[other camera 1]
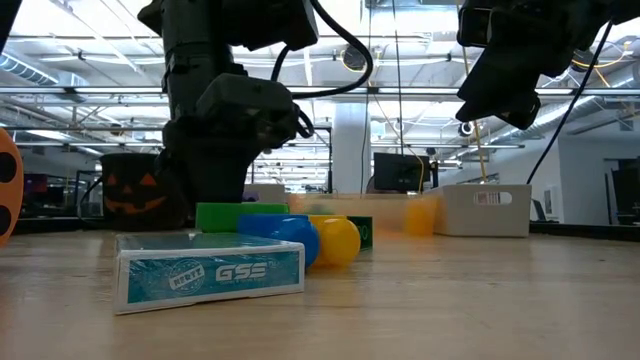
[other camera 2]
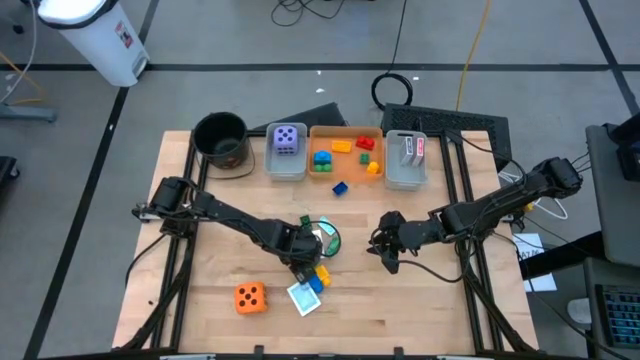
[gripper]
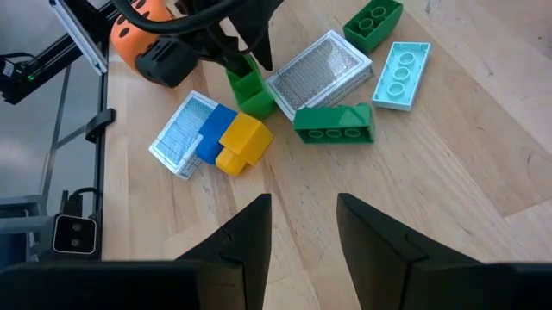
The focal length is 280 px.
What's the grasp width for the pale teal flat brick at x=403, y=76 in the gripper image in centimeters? ~3.3 cm
